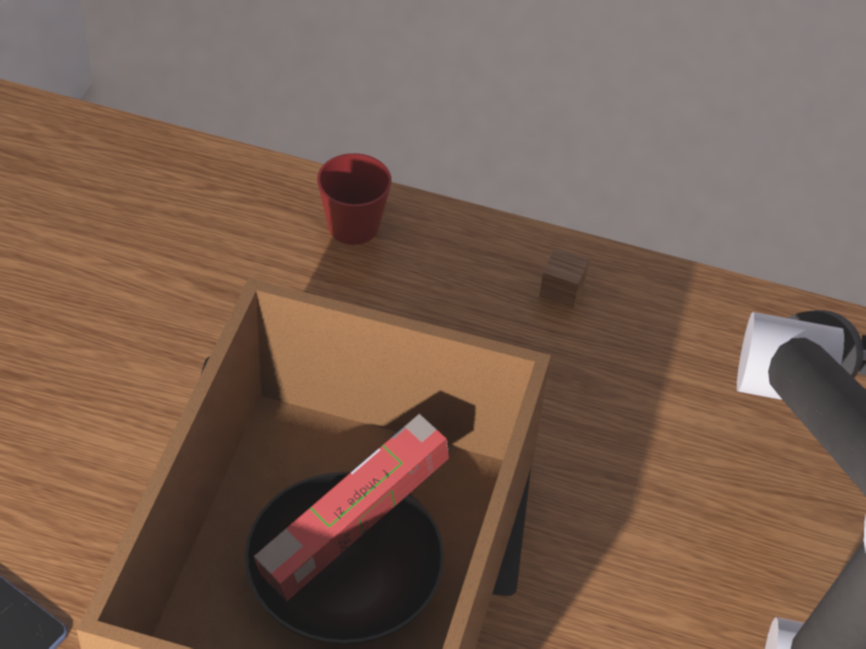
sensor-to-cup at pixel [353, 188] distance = 1.86 m.
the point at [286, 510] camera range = 1.58 m.
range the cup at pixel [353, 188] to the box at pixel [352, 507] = 0.47 m.
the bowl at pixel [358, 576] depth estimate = 1.57 m.
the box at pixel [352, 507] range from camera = 1.52 m.
